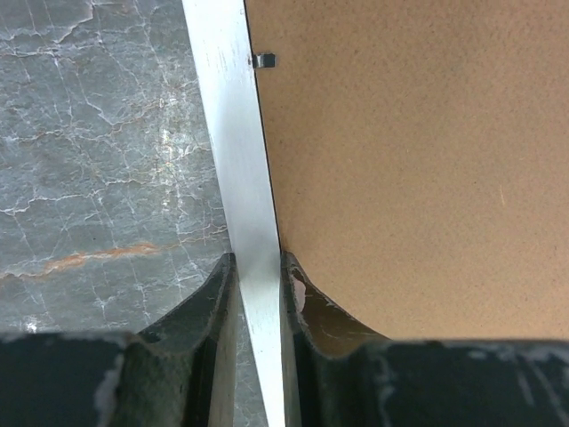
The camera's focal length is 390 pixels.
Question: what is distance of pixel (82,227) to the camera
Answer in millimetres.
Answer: Approximately 162 mm.

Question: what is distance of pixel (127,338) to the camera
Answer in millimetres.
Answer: Approximately 34 mm.

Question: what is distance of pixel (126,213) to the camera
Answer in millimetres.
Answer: Approximately 160 mm.

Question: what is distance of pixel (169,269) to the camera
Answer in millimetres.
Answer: Approximately 173 mm.

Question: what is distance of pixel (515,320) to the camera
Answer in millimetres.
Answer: Approximately 182 mm.

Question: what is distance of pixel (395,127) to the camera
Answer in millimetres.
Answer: Approximately 146 mm.

